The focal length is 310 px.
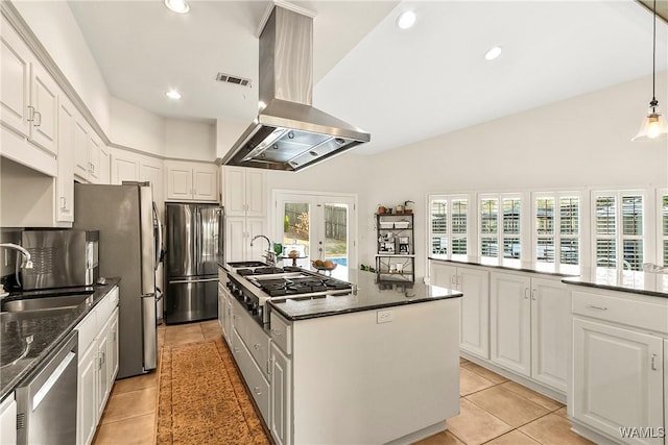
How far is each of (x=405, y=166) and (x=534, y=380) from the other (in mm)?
4260

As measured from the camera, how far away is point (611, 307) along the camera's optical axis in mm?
1873

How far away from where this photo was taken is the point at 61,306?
2049mm

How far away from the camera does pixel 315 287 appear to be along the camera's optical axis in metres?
2.12

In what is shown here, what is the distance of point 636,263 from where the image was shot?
375 centimetres

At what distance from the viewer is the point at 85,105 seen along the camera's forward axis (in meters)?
2.55

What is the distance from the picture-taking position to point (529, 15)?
111 inches

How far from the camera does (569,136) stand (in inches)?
162

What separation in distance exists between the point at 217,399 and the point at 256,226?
283 cm

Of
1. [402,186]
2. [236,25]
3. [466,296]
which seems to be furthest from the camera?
[402,186]

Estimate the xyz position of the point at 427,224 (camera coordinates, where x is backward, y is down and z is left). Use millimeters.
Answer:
(-5707, 38, -1699)

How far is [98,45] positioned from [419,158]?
4804mm

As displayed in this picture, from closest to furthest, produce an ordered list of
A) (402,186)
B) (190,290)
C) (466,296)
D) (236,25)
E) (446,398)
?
(446,398) < (236,25) < (466,296) < (190,290) < (402,186)

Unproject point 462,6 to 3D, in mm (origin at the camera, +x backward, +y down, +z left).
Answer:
(-2693, -1854, -1106)

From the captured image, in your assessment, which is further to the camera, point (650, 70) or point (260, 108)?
point (650, 70)

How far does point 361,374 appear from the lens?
5.72 ft

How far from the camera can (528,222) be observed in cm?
456

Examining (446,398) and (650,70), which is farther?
(650,70)

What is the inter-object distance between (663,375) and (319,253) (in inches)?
189

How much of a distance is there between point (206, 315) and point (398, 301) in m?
3.55

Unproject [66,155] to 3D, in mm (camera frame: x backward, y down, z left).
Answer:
(-2182, -464, 1861)

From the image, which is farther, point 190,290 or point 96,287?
point 190,290

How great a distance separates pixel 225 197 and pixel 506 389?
4.10m
